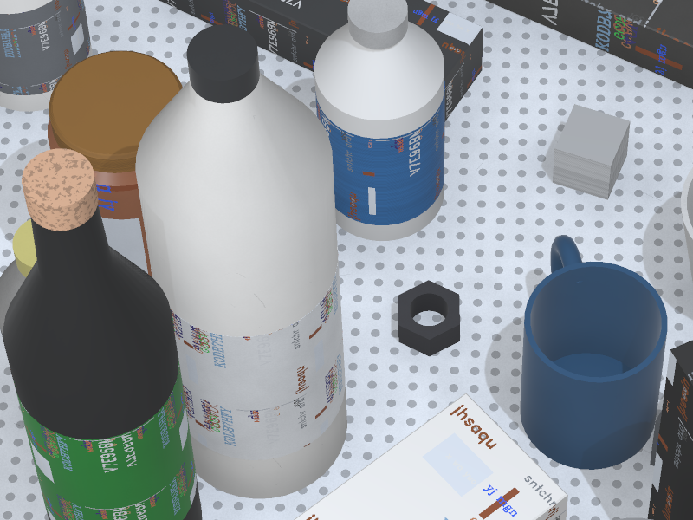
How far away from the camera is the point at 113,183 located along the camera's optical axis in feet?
4.382

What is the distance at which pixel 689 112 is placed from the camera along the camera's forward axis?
151.2cm

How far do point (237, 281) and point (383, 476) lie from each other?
148 mm

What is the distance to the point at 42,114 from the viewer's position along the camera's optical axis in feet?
5.000

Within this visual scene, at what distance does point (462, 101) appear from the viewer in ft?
4.989

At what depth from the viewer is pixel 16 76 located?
1.499 meters

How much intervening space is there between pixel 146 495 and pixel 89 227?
191mm

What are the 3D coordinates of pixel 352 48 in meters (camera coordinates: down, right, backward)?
(-0.106, 0.003, -1.371)

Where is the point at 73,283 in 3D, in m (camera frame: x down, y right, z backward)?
(0.010, -0.117, -1.168)

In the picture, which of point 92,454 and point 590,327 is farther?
point 590,327

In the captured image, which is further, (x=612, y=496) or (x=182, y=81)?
(x=182, y=81)

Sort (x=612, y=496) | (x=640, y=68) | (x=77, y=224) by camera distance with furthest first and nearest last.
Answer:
(x=640, y=68) > (x=612, y=496) > (x=77, y=224)

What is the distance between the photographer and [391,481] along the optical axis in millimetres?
1309

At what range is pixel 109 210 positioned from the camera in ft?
4.442

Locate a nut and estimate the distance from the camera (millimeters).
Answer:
(429, 302), 1438 millimeters

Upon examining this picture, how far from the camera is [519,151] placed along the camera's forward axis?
4.924ft

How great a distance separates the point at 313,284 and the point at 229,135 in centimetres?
10.9

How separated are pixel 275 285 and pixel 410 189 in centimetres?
22.5
